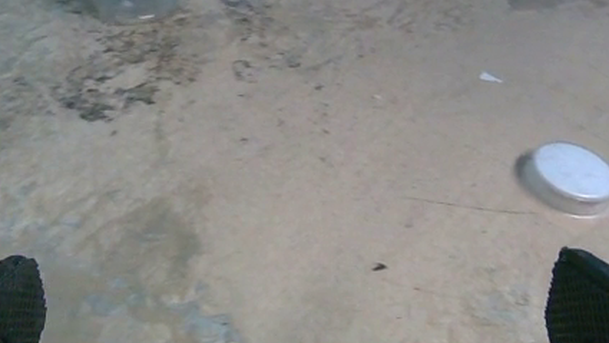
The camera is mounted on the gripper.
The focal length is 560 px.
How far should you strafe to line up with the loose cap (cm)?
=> right: 12.7
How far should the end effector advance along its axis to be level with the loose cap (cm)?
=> 14.2
